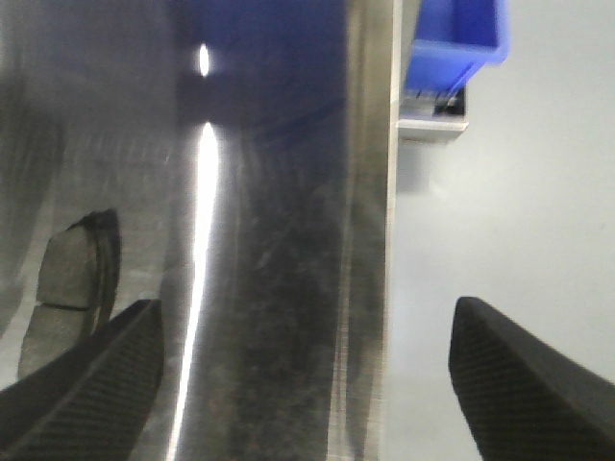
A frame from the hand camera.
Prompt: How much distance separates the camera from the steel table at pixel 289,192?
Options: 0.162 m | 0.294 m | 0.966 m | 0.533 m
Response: 0.294 m

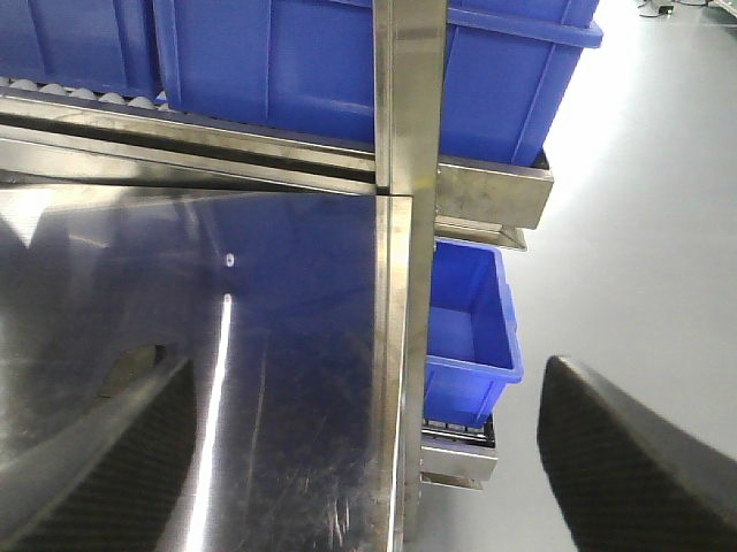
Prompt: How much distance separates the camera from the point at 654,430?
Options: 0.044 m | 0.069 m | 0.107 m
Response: 0.107 m

